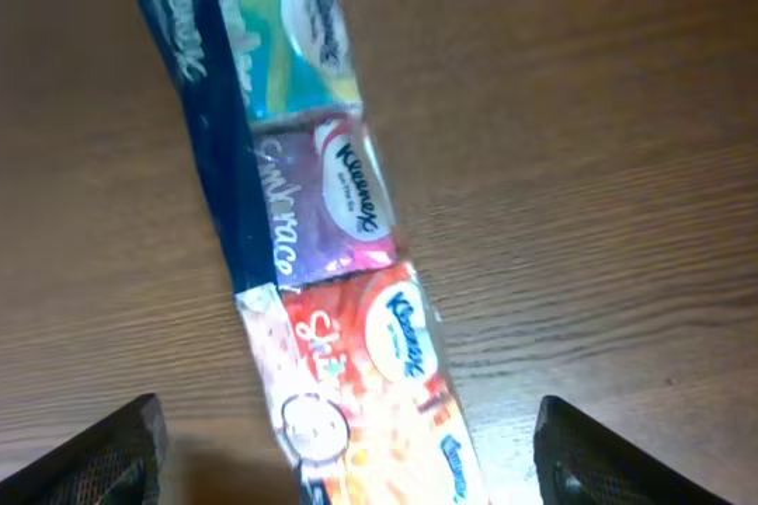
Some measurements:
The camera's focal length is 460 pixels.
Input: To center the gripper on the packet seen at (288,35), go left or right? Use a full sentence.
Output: To bring the tool in line with the packet seen at (288,35), nudge it left.
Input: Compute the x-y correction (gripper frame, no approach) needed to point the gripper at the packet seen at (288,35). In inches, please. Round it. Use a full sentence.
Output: The in-plane displacement from the gripper axis to the packet seen at (288,35) amounts to 1 inch left and 3 inches up.
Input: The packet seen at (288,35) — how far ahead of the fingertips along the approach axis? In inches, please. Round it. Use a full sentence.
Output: For the fingertips to be even with the packet seen at (288,35), the arm must advance 3 inches.
